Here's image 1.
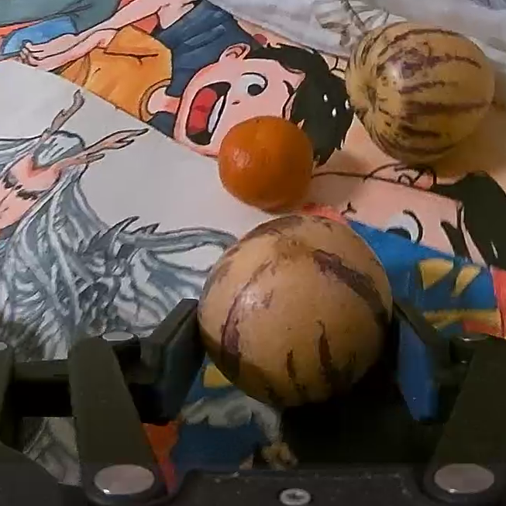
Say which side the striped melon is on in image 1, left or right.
Right.
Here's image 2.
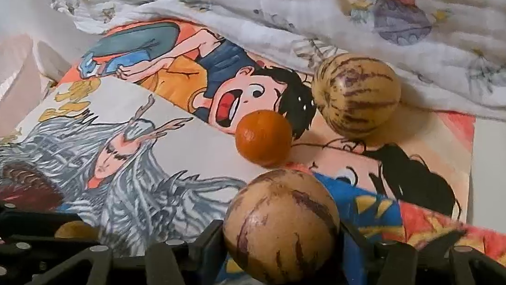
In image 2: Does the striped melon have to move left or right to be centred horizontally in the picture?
Left.
